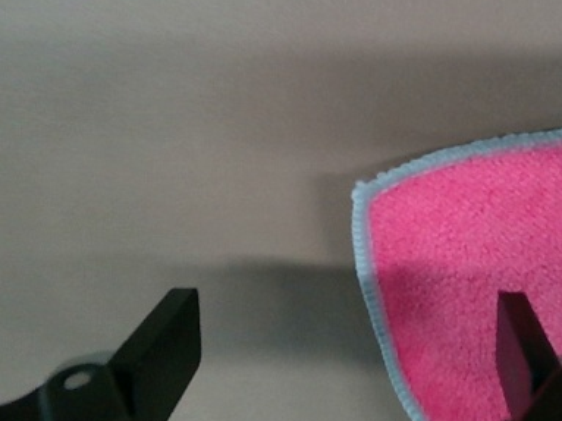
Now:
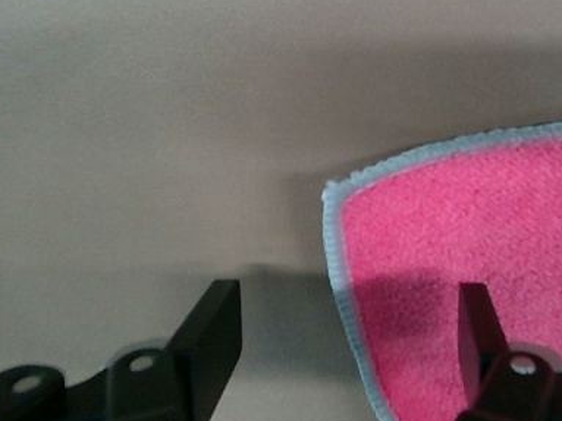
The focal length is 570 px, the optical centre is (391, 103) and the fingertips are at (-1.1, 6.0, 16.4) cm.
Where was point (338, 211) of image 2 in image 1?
[365, 209]
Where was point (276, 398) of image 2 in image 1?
[304, 382]
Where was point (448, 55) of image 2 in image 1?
[465, 65]
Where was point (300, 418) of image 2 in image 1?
[326, 401]
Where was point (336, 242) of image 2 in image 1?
[363, 238]
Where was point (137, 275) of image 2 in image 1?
[175, 266]
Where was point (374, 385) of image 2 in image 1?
[397, 370]
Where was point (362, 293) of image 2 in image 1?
[385, 285]
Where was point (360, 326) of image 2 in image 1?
[383, 315]
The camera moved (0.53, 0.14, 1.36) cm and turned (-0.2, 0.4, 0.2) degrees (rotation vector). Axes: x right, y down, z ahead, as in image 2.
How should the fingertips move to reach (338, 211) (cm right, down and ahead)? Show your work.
Same point in image 1: (365, 209)
Lens distortion: small
Corrected for the turn = (365, 209) rotated by (0.2, -0.4, -0.2) degrees = (361, 207)
Disparity in x = 361 - 338 = 23 px
Pixels from centre = 361 - 391 = -30 px
Depth = (focal length × move right - pixels from centre × move ahead) / disparity = (570 × 0.53 - (-30) × 1.36) / 23 = (302.1 - (-40.8)) / 23 = 342.9 / 23 = 14.9 cm
Right of the camera = (x - centre x) × depth / focal length = (338 - 391) × 14.9 / 570 = -1.4 cm
Down from the camera = (y - centre y) × depth / focal length = (211 - 103) × 14.9 / 570 = 2.8 cm
From the fingertips = (right, down, depth) - fingertips = (-1.4, 2.8, 14.9) - (-1.1, 6.0, 16.4) = (-0.3, -3.2, -1.5) cm
Would closing now pinch that exact spot? no
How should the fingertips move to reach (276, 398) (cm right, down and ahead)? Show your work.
Same point in image 1: (304, 382)
Lens distortion: small
Corrected for the turn = (304, 382) rotated by (0.2, -0.4, -0.2) degrees = (301, 380)
Disparity in x = 301 - 276 = 25 px
Pixels from centre = 301 - 391 = -90 px
Depth = (focal length × move right - pixels from centre × move ahead) / disparity = (570 × 0.53 - (-90) × 1.36) / 25 = (302.1 - (-122.4)) / 25 = 424.5 / 25 = 17.0 cm
Right of the camera = (x - centre x) × depth / focal length = (276 - 391) × 17.0 / 570 = -3.4 cm
Down from the camera = (y - centre y) × depth / focal length = (398 - 103) × 17.0 / 570 = 8.8 cm
From the fingertips = (right, down, depth) - fingertips = (-3.4, 8.8, 17.0) - (-1.1, 6.0, 16.4) = (-2.3, 2.8, 0.6) cm
Would closing now pinch that exact spot? no
